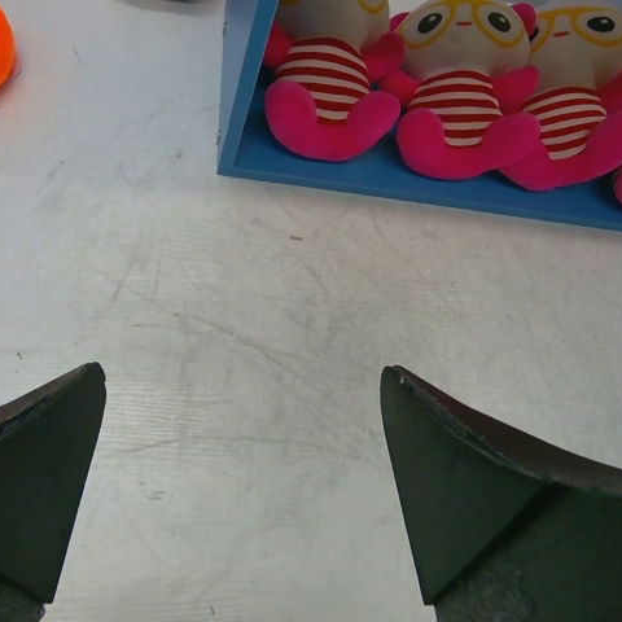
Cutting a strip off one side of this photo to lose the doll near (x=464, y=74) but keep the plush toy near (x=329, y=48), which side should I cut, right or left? right
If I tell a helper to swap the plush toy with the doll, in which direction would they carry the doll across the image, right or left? left
